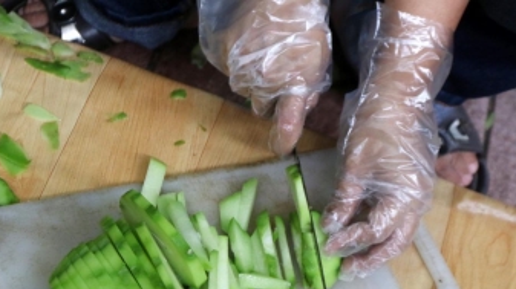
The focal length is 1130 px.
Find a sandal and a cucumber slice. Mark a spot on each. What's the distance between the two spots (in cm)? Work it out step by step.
Sandal: at (461, 141), depth ~ 139.3 cm
Cucumber slice: at (170, 280), depth ~ 96.0 cm
Offset across the image ~ 36.2 cm
Depth offset = 139.3 - 96.0 = 43.3 cm
Total distance = sqrt(offset across the image**2 + depth offset**2) = sqrt(36.2**2 + 43.3**2) = 56.4 cm
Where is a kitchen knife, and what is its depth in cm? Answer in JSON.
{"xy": [313, 228], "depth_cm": 100.5}
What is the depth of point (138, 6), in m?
1.270
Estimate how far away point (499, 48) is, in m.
1.168
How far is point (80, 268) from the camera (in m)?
0.952
